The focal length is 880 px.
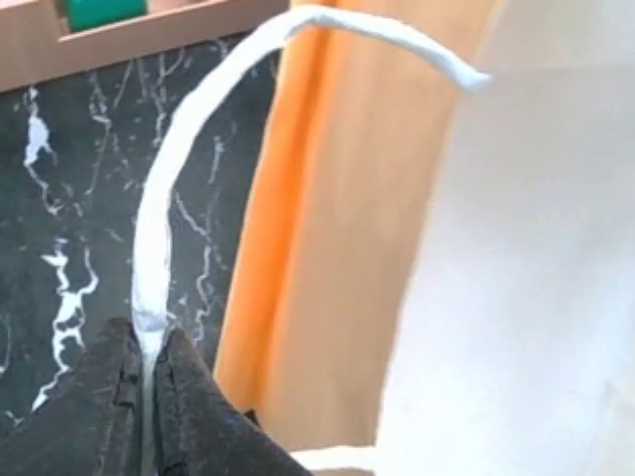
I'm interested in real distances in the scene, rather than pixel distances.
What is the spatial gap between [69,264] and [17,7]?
13.7 cm

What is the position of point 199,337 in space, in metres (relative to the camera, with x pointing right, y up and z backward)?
(-0.062, -0.052, -0.456)

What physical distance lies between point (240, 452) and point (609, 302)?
0.178m

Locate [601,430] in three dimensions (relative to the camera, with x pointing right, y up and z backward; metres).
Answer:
(0.076, -0.053, -0.257)

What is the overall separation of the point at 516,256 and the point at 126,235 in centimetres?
27.0

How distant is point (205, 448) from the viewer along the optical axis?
9.2cm

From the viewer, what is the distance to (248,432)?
0.320ft

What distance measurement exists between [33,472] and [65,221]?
39.5 centimetres

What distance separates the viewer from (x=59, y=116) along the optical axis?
473mm

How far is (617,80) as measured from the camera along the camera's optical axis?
8.89 inches

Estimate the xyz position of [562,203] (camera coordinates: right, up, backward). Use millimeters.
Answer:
(61, 9, -238)

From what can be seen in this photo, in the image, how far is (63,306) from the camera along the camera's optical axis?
44.9 cm

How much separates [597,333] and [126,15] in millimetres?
299

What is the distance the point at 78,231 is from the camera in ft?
1.508

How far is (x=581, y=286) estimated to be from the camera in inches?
9.72

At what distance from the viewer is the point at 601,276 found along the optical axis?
24.6cm

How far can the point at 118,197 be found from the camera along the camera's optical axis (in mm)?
467
